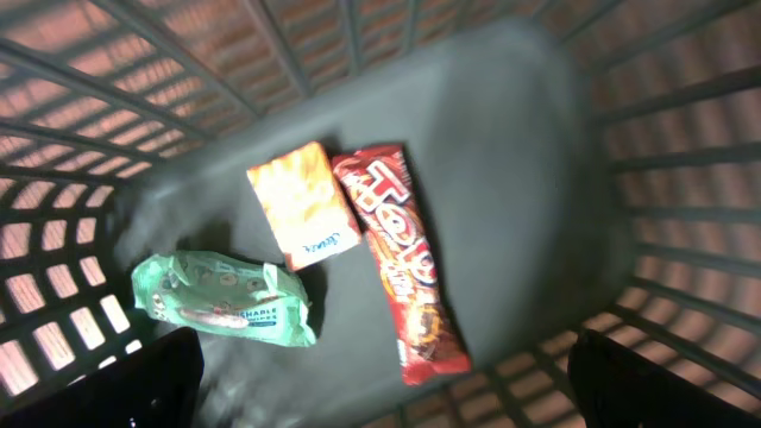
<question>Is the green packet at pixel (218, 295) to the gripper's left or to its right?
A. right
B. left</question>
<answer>B</answer>
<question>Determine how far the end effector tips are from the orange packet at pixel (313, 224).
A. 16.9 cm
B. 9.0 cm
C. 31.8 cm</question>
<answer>A</answer>
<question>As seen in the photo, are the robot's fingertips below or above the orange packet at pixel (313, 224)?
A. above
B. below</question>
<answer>B</answer>
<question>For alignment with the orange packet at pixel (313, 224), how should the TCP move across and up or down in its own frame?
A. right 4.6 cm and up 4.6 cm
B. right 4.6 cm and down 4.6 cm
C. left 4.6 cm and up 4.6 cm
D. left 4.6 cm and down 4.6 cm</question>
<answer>D</answer>
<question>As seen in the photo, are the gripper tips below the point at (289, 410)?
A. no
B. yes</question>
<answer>A</answer>
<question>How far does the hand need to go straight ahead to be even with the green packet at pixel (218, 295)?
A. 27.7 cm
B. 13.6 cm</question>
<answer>B</answer>
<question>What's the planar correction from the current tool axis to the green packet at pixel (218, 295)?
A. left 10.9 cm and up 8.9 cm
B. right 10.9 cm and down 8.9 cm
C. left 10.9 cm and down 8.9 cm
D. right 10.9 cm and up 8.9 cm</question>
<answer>C</answer>
